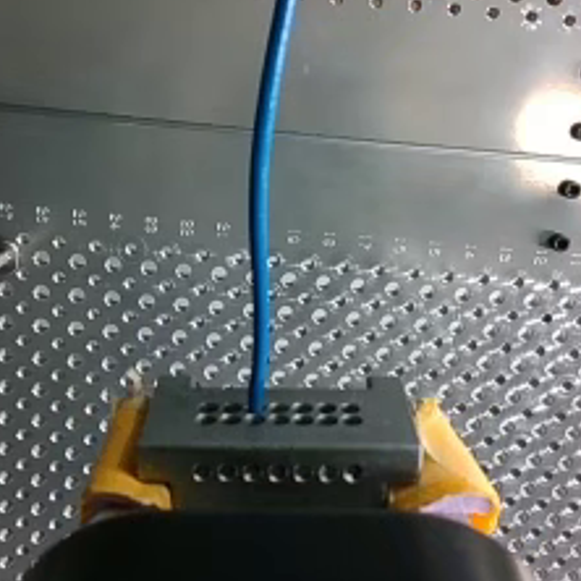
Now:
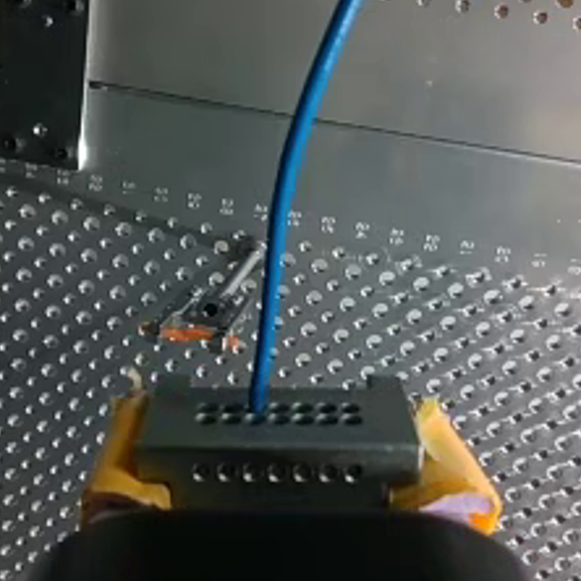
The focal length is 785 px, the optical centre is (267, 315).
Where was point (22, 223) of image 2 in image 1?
out of view
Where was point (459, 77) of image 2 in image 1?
[187, 56]
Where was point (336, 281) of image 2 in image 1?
[96, 275]
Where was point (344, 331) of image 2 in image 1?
[112, 326]
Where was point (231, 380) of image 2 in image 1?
[2, 390]
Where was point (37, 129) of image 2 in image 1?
out of view
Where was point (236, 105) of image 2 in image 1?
out of view
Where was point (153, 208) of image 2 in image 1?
out of view
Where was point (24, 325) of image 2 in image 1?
out of view
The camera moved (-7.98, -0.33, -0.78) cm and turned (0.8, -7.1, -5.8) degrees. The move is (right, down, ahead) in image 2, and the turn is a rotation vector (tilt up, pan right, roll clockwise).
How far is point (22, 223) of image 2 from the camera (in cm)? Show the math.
In image 1: out of view, so can't triangulate
Estimated depth ≈ 47.9 cm
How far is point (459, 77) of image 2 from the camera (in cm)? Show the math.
In image 1: (187, 56)
Lens distortion: small
With the camera's turn undone = (187, 56) rotated by (-0.8, 7.1, 5.8) degrees = (310, 67)
Disparity in x = 310 - 459 = -149 px
Pixels from centre = 310 - 267 = 43 px
Depth = (focal length × move right - pixels from centre × move ahead) / disparity = (785 × (-7.98) - 43 × (-0.78)) / (-149) = (-6264.3 - (-33.54)) / (-149) = -6230.76 / (-149) = 41.8 cm
